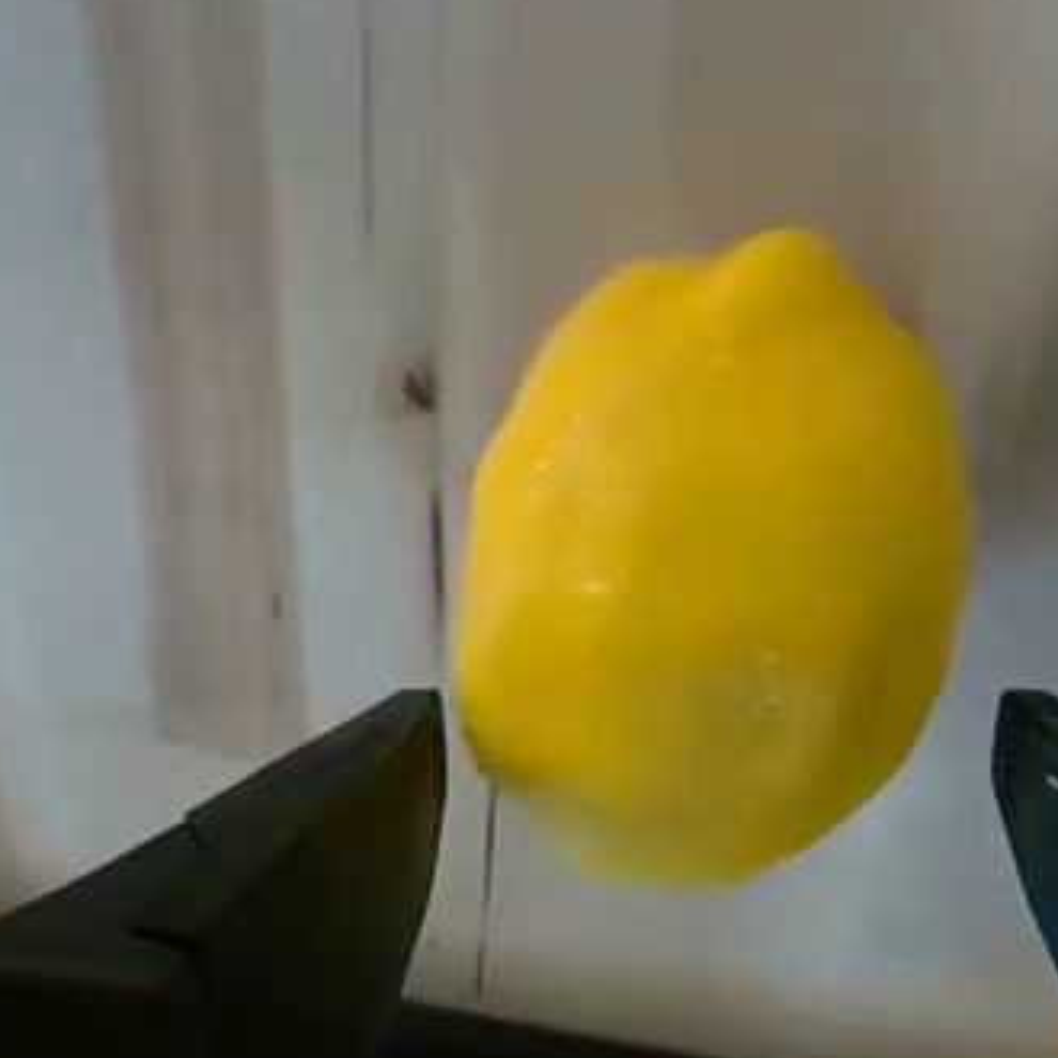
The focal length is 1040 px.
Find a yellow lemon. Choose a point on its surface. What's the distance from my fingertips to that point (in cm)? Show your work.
Where the fingertips would meet: at (735, 746), depth ≈ 11.0 cm
Yellow lemon: at (710, 556), depth ≈ 8.6 cm
Ahead = object depth - fingertip depth = 8.6 - 11.0 = -2.4 cm
Right of the fingertips ≈ -0.4 cm
Down from the fingertips ≈ -2.0 cm
Total distance = √(ahead² + right² + down²) = √((-2.4)² + (-0.4)² + (-2.0)²) = 3.1 cm
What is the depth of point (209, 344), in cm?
13.3
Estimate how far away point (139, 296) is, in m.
0.131
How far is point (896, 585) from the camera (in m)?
0.089
